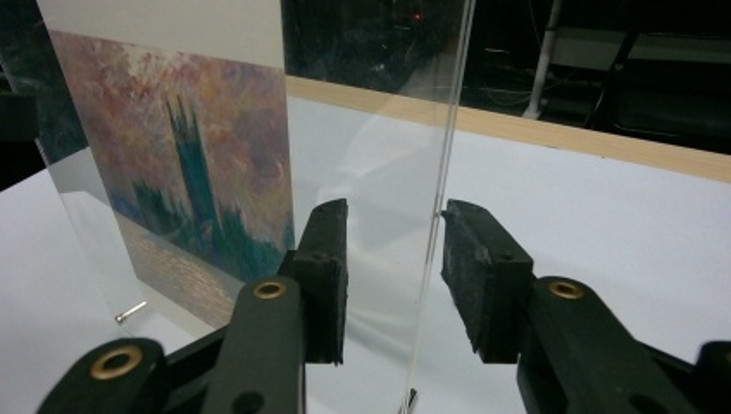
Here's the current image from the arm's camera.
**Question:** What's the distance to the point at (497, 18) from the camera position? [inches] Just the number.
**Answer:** 66.7

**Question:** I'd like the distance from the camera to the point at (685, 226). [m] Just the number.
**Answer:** 0.326

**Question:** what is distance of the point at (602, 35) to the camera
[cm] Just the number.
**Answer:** 140.7

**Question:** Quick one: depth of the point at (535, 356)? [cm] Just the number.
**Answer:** 7.1

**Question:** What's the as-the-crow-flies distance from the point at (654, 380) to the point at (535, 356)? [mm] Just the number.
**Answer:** 22

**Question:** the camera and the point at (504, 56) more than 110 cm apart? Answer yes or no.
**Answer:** Yes.

